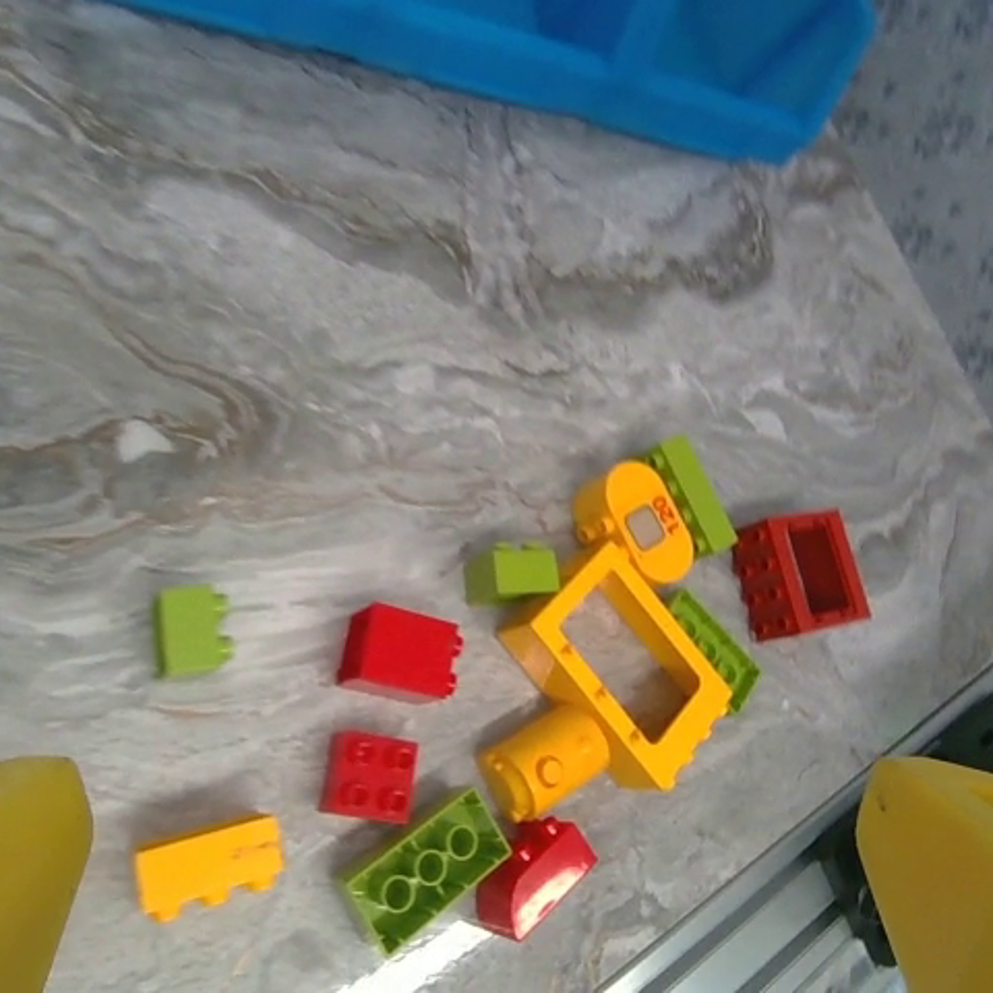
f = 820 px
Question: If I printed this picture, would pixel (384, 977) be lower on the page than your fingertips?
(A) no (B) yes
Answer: (B)

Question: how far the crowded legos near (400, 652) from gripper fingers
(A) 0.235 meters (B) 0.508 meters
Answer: (A)

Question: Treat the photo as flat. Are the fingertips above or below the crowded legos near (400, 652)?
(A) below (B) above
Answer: (A)

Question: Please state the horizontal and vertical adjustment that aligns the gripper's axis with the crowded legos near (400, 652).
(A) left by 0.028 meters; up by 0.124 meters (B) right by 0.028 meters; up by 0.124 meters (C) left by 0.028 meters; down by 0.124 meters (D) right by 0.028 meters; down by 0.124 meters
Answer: (C)

